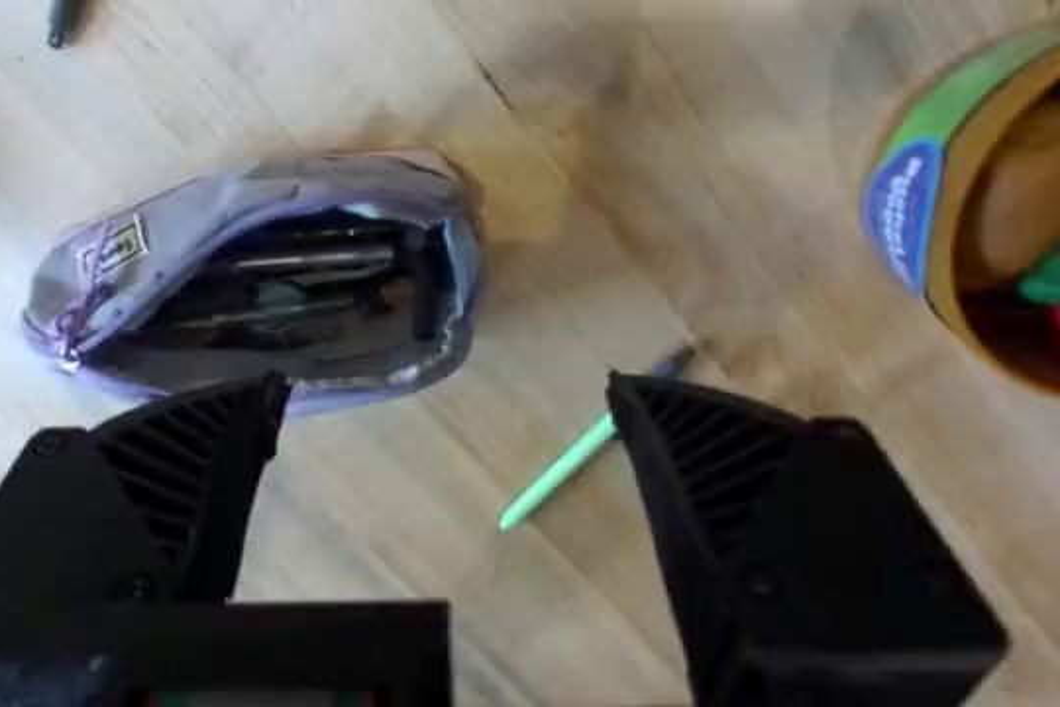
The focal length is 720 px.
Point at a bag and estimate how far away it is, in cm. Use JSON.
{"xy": [289, 268], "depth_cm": 34.3}
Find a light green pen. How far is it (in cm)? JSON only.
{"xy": [560, 464], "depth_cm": 39.5}
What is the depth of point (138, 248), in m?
0.316
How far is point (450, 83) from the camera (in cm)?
33.5
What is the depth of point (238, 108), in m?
0.350
